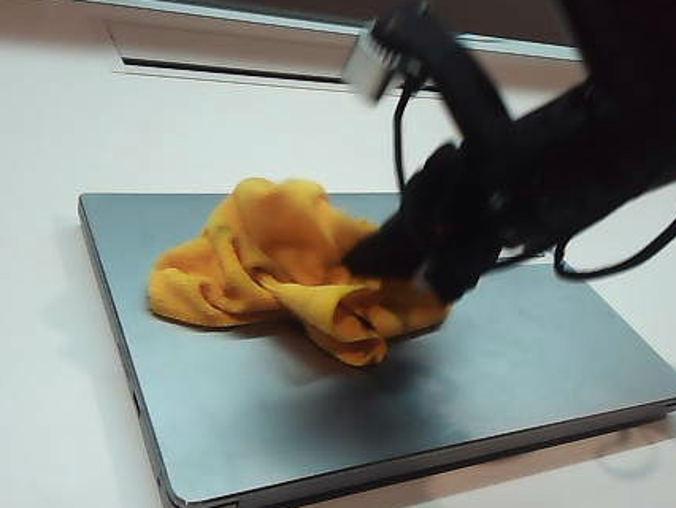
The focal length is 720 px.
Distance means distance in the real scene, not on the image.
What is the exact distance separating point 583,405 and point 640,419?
0.176 feet

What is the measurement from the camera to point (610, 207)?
1.035 feet

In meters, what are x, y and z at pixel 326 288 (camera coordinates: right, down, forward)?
(-0.006, 0.017, 0.365)

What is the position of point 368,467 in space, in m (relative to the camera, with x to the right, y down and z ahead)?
(0.014, 0.099, 0.330)

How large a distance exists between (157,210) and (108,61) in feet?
0.830

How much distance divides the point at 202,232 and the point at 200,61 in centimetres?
33.3

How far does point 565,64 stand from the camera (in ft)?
3.346

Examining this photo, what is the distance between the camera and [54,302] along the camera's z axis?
1.274 feet

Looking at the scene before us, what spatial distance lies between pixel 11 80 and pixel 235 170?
18.8 cm

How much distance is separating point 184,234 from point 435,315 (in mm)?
159

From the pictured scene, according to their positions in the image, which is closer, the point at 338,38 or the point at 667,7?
the point at 667,7

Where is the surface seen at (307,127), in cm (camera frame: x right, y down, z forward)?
(-2.7, -11.1, 64.1)

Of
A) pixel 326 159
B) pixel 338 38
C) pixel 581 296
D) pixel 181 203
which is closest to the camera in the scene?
pixel 181 203

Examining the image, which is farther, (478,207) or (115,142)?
(115,142)

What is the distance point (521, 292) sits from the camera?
479mm

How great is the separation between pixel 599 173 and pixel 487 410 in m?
0.141

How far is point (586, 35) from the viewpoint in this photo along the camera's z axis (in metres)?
0.289

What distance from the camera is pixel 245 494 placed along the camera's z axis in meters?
0.299

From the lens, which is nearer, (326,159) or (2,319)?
(2,319)

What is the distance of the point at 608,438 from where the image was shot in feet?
1.358

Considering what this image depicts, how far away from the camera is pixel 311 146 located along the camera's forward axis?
0.614 metres

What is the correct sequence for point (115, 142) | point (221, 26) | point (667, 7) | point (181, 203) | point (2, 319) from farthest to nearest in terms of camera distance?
point (221, 26)
point (115, 142)
point (181, 203)
point (2, 319)
point (667, 7)

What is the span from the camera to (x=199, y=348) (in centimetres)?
36.1
